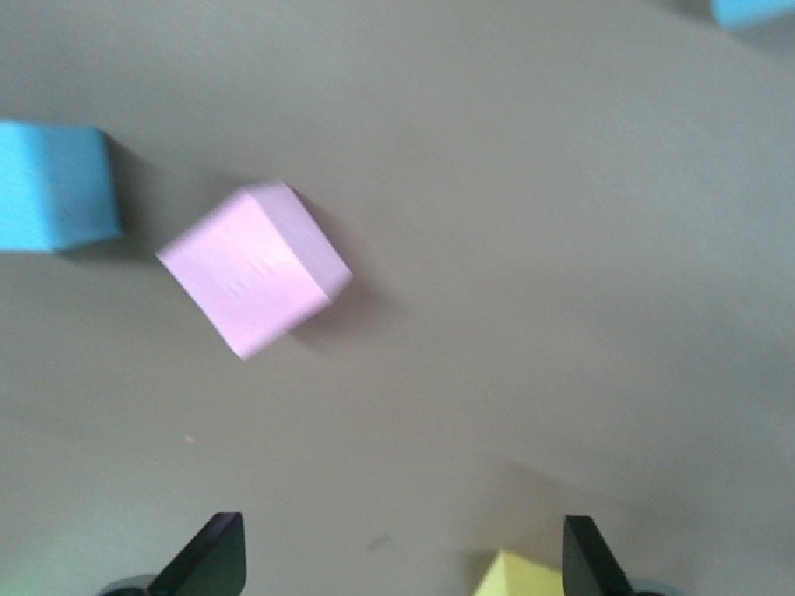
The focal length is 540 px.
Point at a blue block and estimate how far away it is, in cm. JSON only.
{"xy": [49, 182], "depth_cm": 26.9}
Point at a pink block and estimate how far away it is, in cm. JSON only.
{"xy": [257, 265], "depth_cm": 27.0}
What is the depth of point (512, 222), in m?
0.314
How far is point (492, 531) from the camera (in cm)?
38.5
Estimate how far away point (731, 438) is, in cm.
35.2
